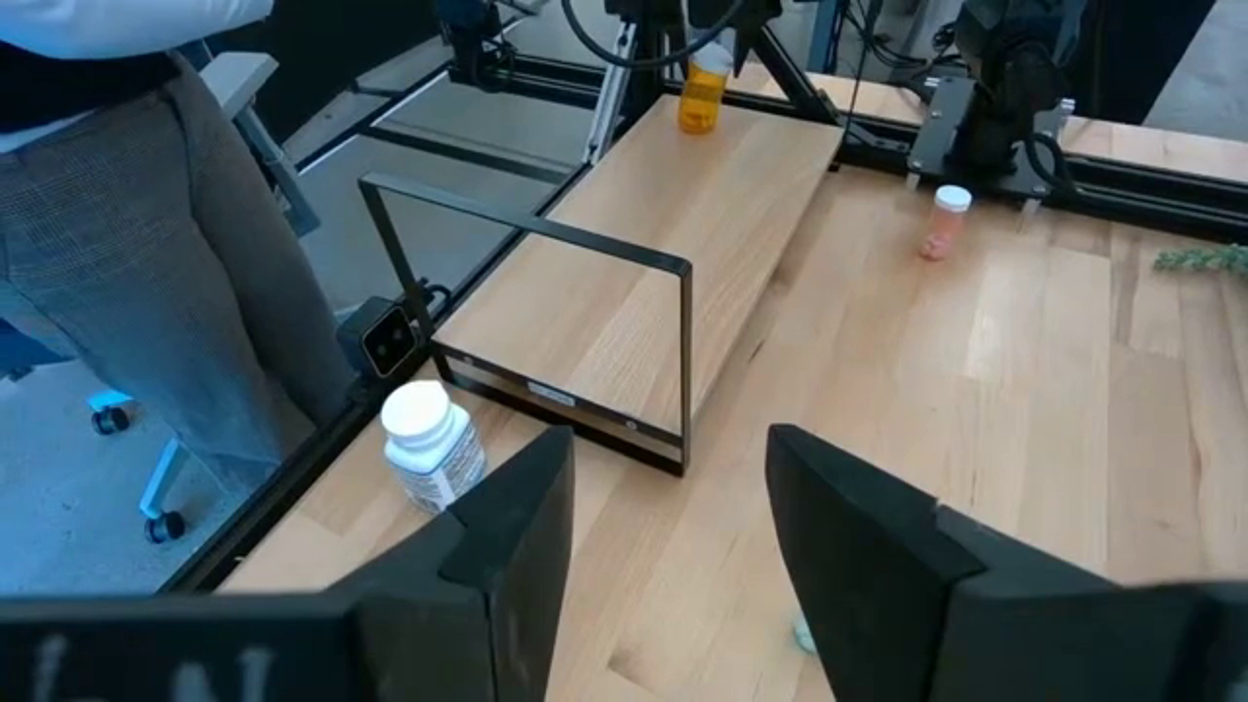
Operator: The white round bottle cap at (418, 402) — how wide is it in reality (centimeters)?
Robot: approximately 3.8cm
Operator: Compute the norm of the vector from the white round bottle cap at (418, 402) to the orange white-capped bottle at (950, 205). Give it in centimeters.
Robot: approximately 43.8cm
